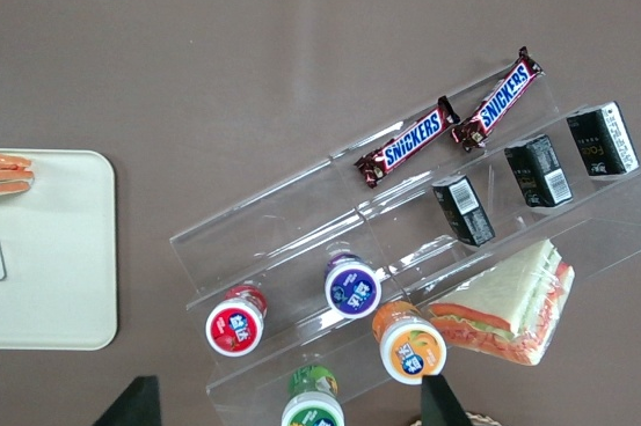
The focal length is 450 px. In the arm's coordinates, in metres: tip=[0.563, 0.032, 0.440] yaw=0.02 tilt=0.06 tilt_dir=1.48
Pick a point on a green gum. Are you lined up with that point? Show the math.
Green gum: pixel (314, 423)
Spot straight below the gripper: (315, 243)
Offset right in the image: about 0.000 m
Offset up in the image: about -0.131 m
Image right, in the arm's axes = (cos(yaw), sin(yaw)) = (cos(0.02), sin(0.02)) = (1.000, 0.020)
Image up, in the arm's axes = (-sin(yaw), cos(yaw)) = (-0.020, 1.000)
Move = offset right * image right + offset up * image up = 0.000 * (1.000, 0.020) + (-0.131) * (-0.020, 1.000) = (0.003, -0.131) m
Target = tip + move = (0.563, 0.032) + (0.003, -0.131) = (0.566, -0.099) m
Length of the move = sqrt(0.003^2 + (-0.131)^2) = 0.131 m
Lined up (within 0.02 m)? 0.131 >= 0.02, so no
